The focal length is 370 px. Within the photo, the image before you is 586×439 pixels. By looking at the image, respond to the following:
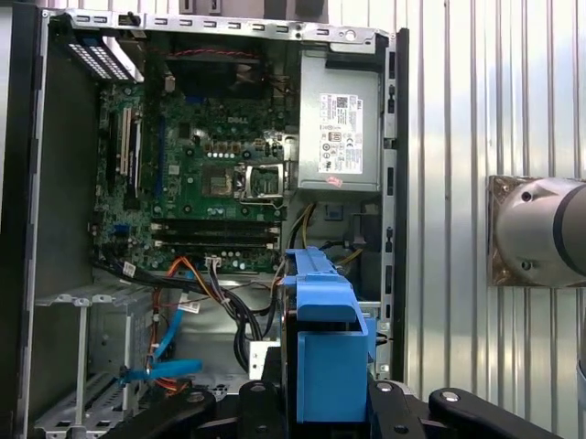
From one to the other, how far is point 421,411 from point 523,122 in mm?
559

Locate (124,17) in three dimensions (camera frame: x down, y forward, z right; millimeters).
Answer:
(-187, 325, -150)

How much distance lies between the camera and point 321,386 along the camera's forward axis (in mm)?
108

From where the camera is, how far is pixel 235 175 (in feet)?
1.576

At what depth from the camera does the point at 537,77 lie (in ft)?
1.761

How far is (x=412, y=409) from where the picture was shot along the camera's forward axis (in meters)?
0.111

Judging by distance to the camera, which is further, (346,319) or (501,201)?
(501,201)

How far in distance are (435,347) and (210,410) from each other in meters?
0.484

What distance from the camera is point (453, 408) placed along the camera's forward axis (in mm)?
104

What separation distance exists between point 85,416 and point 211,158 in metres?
0.315

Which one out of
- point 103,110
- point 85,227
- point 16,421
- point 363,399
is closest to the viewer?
point 363,399

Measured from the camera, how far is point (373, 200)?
1.234ft

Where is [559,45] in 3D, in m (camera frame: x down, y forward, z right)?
(-0.269, 0.542, 0.405)

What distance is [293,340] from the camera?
115mm

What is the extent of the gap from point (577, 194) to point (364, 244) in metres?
0.276

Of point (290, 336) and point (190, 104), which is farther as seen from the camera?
point (190, 104)

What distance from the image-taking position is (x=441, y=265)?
51.7 cm

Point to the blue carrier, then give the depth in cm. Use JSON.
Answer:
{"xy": [325, 347], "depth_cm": 10.9}
